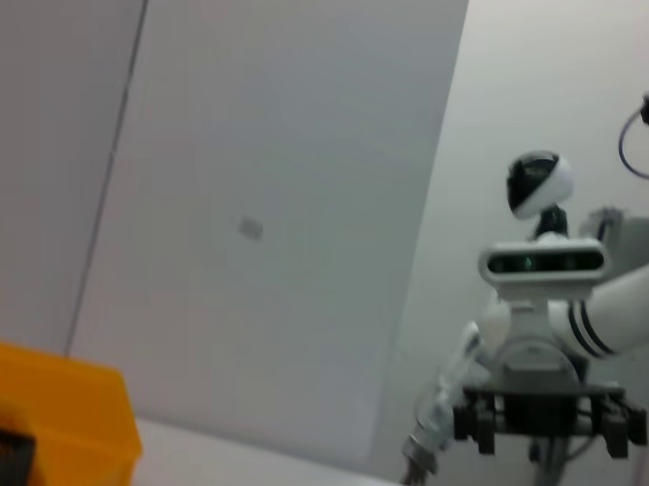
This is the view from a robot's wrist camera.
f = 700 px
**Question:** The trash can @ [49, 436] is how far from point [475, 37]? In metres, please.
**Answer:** 2.216

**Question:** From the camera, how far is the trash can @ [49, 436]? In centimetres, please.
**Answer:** 56.7

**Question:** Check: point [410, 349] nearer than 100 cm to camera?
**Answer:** Nope

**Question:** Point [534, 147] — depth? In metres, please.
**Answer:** 2.428

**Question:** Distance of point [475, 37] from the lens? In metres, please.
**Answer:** 2.465

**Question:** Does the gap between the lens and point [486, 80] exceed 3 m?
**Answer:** Nope

